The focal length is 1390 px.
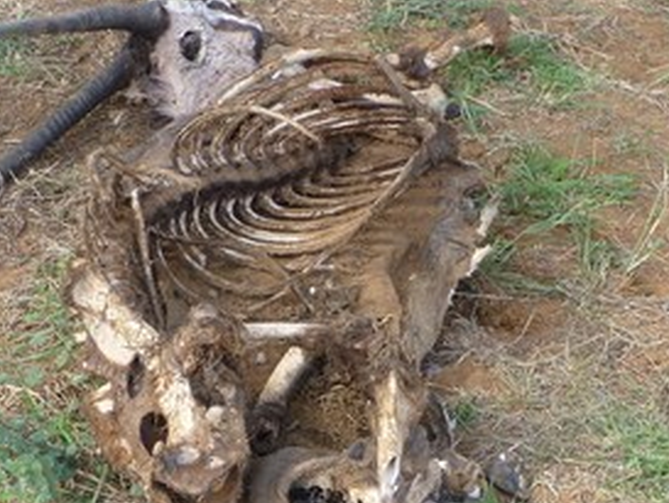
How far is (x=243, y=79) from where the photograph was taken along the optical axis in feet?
12.5

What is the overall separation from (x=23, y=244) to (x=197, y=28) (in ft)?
2.79

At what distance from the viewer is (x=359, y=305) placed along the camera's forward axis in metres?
3.30

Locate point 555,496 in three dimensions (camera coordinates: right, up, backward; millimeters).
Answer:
(490, -544, -3076)

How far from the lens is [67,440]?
3.16 meters

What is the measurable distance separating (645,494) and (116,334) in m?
1.22

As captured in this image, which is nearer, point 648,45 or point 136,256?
point 136,256

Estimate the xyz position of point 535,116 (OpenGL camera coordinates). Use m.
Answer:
(0.64, 0.43, -4.54)

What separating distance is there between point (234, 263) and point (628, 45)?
6.96 feet

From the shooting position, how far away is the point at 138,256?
3.14 m

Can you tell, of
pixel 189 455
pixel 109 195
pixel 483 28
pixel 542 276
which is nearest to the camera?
pixel 189 455

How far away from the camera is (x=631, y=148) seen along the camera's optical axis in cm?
439

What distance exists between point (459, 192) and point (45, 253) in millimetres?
1146

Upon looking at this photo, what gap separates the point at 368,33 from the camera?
490cm

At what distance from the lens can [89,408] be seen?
2.96m

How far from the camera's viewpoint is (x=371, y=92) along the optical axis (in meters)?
3.72

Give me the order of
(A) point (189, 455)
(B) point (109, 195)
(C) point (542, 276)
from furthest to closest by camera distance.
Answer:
(C) point (542, 276) → (B) point (109, 195) → (A) point (189, 455)

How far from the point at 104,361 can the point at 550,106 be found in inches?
84.1

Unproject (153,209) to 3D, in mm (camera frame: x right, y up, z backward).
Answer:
(-421, 96, -3232)

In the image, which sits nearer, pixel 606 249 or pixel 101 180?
pixel 101 180

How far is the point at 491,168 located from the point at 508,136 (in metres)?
0.21

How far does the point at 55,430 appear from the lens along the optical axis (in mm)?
3187

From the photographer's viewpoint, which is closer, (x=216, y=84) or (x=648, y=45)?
(x=216, y=84)
